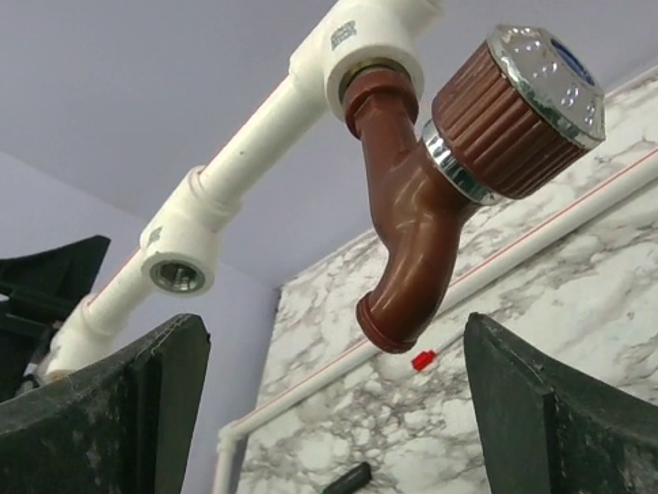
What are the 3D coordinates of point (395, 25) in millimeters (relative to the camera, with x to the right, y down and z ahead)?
(25, -82, 196)

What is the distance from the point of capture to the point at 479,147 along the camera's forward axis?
12.1cm

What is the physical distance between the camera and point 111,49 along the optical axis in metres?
0.691

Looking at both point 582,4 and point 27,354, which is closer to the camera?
point 27,354

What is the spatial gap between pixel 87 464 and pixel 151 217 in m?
0.940

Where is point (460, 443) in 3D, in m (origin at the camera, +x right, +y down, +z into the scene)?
(0.138, 0.205, 0.545)

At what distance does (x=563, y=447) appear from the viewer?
7.6 centimetres

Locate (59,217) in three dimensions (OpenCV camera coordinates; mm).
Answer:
(-447, -48, 900)

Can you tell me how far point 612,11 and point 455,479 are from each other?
517 mm

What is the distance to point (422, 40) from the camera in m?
0.614

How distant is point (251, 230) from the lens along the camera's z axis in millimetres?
972

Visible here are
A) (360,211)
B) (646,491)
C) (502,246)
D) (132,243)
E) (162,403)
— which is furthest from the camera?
(132,243)

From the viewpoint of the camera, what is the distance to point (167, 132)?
31.45 inches

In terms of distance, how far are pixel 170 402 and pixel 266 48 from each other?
23.76 inches

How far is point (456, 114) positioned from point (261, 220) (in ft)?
2.735

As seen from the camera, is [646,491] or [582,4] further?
[582,4]

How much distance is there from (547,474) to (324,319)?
31.66 inches

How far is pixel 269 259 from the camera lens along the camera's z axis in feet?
3.427

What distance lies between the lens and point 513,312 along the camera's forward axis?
57.5cm

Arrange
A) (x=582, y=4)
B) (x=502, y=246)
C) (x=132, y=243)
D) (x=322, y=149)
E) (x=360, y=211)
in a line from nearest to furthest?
(x=582, y=4)
(x=502, y=246)
(x=322, y=149)
(x=360, y=211)
(x=132, y=243)

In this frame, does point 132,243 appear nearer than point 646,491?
No

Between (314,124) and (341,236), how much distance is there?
27.52 inches

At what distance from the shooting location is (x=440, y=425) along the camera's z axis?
1.895 ft
